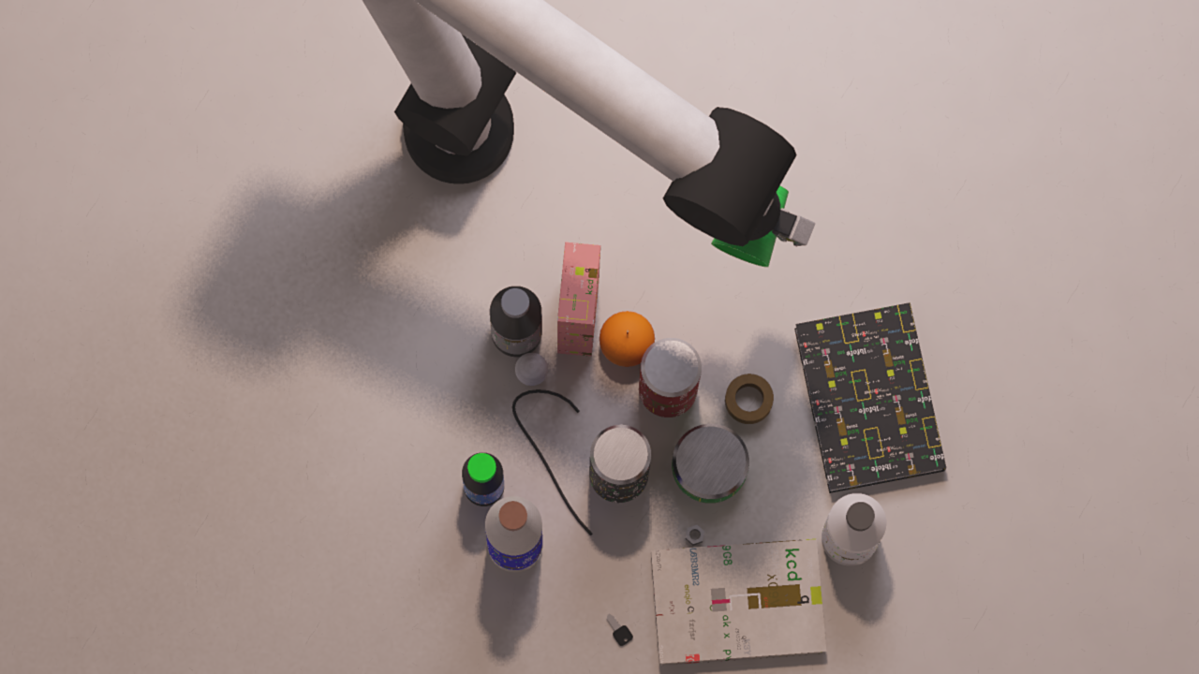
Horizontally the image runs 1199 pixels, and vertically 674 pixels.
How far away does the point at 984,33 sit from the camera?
403.2 centimetres

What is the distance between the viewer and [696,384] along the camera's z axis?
12.527 ft

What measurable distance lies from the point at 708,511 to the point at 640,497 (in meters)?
0.077

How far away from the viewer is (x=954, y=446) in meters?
3.926

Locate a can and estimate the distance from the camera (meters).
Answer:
(710,463), 3.882 meters

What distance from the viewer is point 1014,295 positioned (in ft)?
13.007

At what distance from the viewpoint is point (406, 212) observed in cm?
397.8

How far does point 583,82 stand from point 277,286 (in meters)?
0.661

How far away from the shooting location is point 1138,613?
12.752 ft

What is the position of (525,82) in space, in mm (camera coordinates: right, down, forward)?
(-85, -290, 4013)

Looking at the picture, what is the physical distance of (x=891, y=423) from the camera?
390.8 cm

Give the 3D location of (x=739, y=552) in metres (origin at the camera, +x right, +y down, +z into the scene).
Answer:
(0.154, 0.238, 3.876)

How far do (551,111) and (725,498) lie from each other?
1.607 ft

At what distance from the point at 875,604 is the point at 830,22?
2.208 ft

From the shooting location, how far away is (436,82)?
3.730 metres
